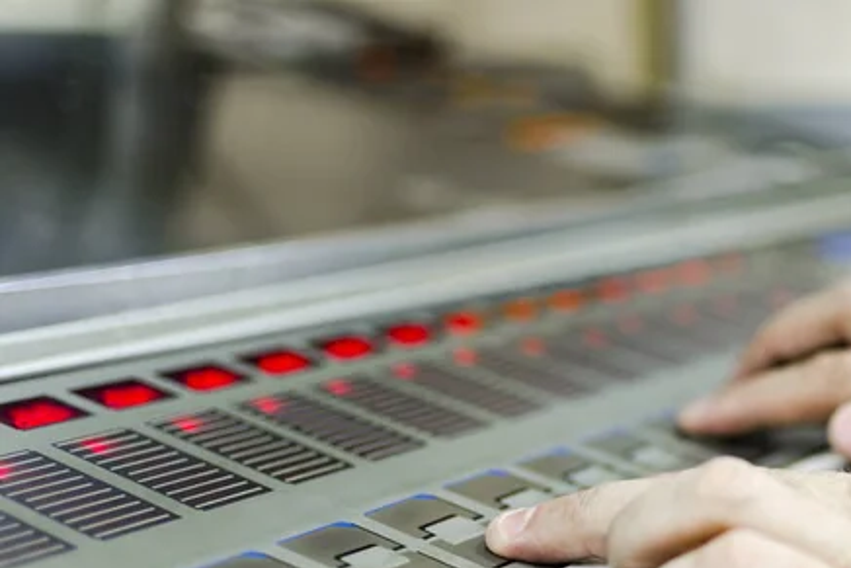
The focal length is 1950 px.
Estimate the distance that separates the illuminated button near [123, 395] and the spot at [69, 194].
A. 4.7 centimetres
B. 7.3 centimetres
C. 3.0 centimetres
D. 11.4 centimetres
D
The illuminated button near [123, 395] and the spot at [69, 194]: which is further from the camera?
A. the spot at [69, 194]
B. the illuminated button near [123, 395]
A
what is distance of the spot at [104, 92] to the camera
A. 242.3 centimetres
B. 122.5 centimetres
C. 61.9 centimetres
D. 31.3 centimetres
C
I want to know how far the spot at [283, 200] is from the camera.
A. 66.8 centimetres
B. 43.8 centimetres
A
